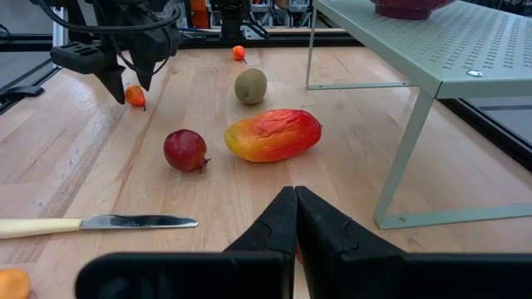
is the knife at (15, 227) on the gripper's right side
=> No
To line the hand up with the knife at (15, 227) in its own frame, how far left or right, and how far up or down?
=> Left: 24.5 centimetres, then down: 9.8 centimetres
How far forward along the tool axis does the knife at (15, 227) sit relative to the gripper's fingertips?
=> 10.8 centimetres
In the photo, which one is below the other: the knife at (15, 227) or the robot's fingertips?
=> The knife at (15, 227)
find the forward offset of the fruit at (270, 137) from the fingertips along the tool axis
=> 20.4 centimetres
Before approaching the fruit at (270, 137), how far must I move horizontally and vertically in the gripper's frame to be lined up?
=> Left: 0.8 centimetres, then down: 4.1 centimetres
